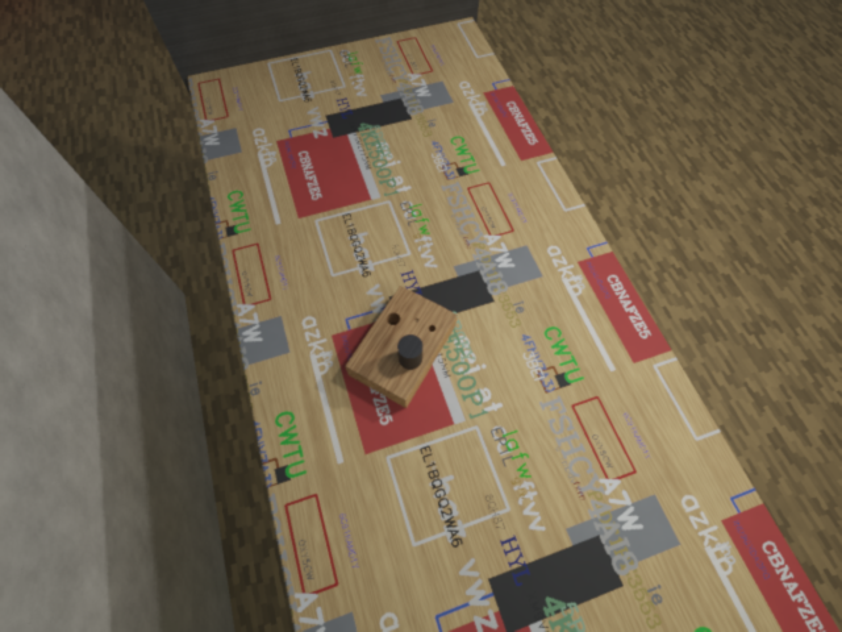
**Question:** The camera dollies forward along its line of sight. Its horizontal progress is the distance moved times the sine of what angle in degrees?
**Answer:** 26°.

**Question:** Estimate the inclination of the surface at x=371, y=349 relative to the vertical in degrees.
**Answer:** 90°.

